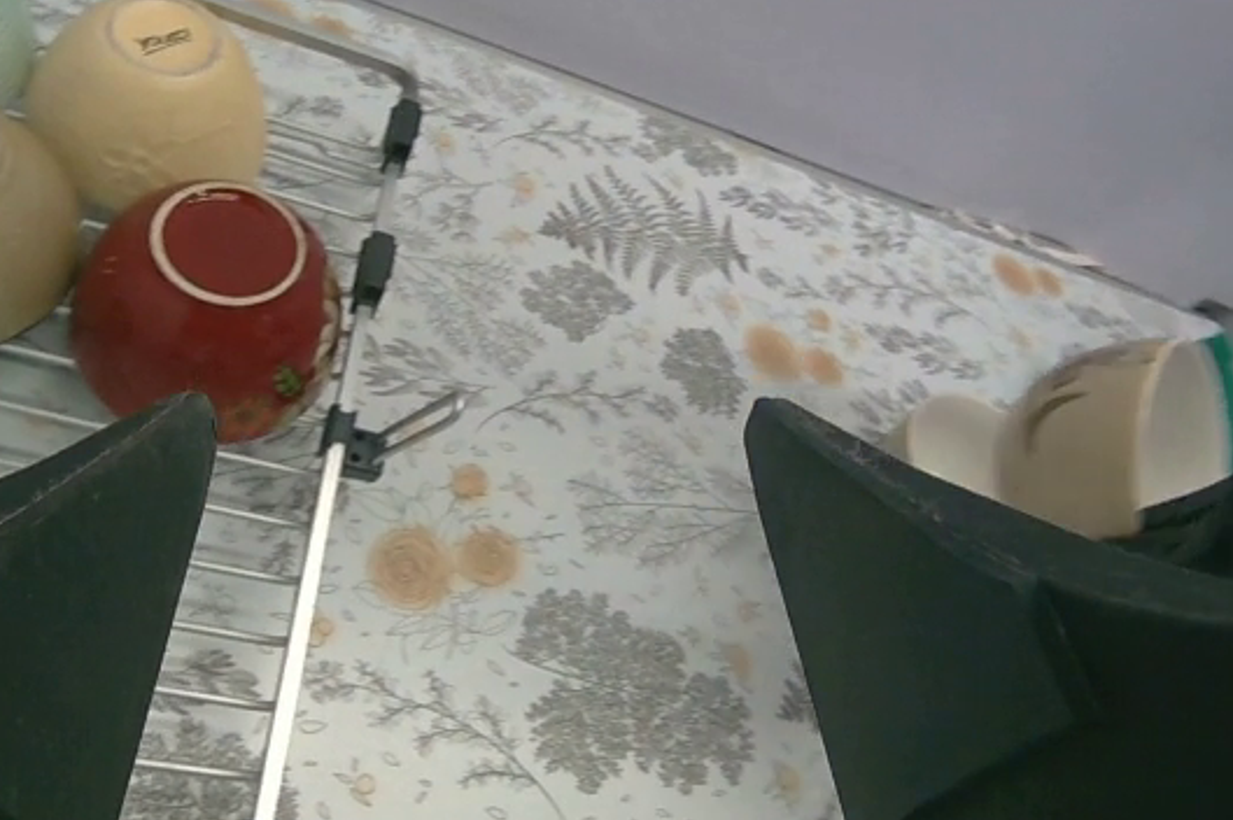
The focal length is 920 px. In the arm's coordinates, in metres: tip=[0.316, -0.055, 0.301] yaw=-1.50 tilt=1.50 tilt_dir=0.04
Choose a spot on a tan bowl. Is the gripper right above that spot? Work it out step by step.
Tan bowl: pixel (145, 92)
Spot straight below the gripper: (214, 728)
Gap right in the picture ≈ -0.084 m
Gap up in the picture ≈ 0.226 m
Picture right, in the arm's axes = (cos(yaw), sin(yaw)) = (cos(-1.50), sin(-1.50)) = (0.071, -0.997)
Picture up, in the arm's axes = (-sin(yaw), cos(yaw)) = (0.997, 0.071)
Move = gap right × picture right + gap up × picture up = -0.084 × (0.071, -0.997) + 0.226 × (0.997, 0.071) = (0.219, 0.100) m
Target = tip + move = (0.316, -0.055) + (0.219, 0.100) = (0.535, 0.045) m
Distance to move = √(0.219² + 0.100²) = 0.241 m
Lined up (within 0.02 m)? 0.241 ≥ 0.02, so no
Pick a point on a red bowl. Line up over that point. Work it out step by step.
Red bowl: pixel (208, 294)
Spot straight below the gripper: (214, 728)
Gap right in the picture ≈ -0.041 m
Gap up in the picture ≈ 0.128 m
Picture right, in the arm's axes = (cos(yaw), sin(yaw)) = (cos(-1.50), sin(-1.50)) = (0.071, -0.997)
Picture up, in the arm's axes = (-sin(yaw), cos(yaw)) = (0.997, 0.071)
Move = gap right × picture right + gap up × picture up = -0.041 × (0.071, -0.997) + 0.128 × (0.997, 0.071) = (0.125, 0.050) m
Target = tip + move = (0.316, -0.055) + (0.125, 0.050) = (0.441, -0.005) m
Distance to move = √(0.125² + 0.050²) = 0.135 m
Lined up before the move (within 0.02 m)? 0.135 ≥ 0.02, so no
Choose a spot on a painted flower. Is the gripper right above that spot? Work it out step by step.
Painted flower: pixel (409, 567)
Spot straight below the gripper: (214, 728)
Gap right in the picture ≈ 0.076 m
Gap up in the picture ≈ 0.076 m
Picture right, in the arm's axes = (cos(yaw), sin(yaw)) = (cos(-1.50), sin(-1.50)) = (0.071, -0.997)
Picture up, in the arm's axes = (-sin(yaw), cos(yaw)) = (0.997, 0.071)
Move = gap right × picture right + gap up × picture up = 0.076 × (0.071, -0.997) + 0.076 × (0.997, 0.071) = (0.081, -0.070) m
Target = tip + move = (0.316, -0.055) + (0.081, -0.070) = (0.397, -0.125) m
Distance to move = √(0.081² + (-0.070)²) = 0.107 m
Lined up (within 0.02 m)? 0.107 ≥ 0.02, so no
